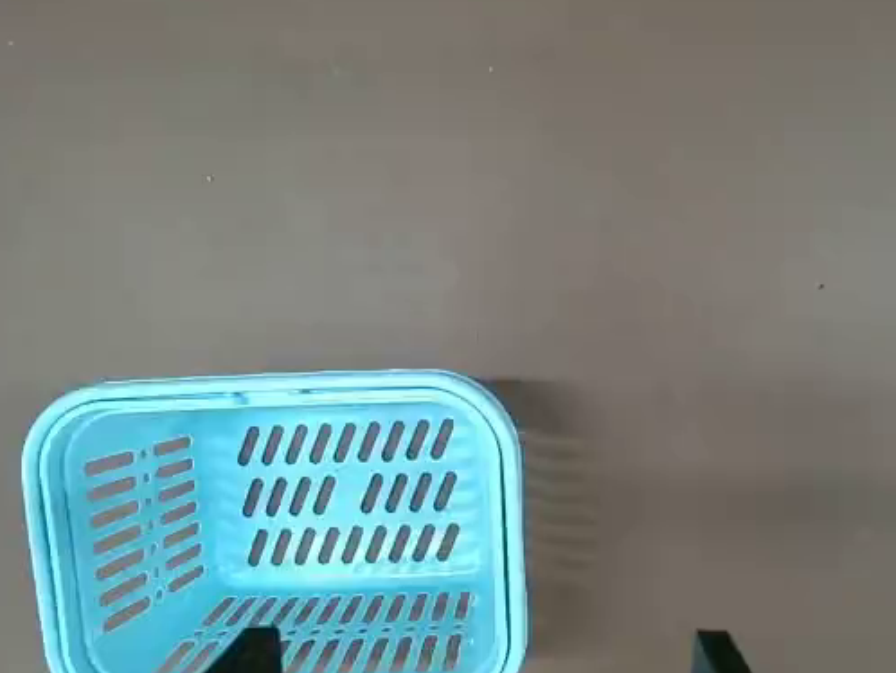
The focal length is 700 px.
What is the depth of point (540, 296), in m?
0.606
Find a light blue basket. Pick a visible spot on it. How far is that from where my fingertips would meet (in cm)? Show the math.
Where the fingertips would meet: pixel (491, 641), depth ≈ 15.6 cm
Light blue basket: pixel (339, 508), depth ≈ 62.9 cm
Forward = object depth - fingertip depth = 62.9 - 15.6 = 47.3 cm
Right of the fingertips ≈ -16.2 cm
Down from the fingertips ≈ 3.4 cm
Distance = sqrt(forward^2 + right^2 + down^2) = sqrt(47.3^2 + (-16.2)^2 + 3.4^2) = 50.1 cm
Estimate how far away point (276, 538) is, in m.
0.634
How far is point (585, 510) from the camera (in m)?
0.626
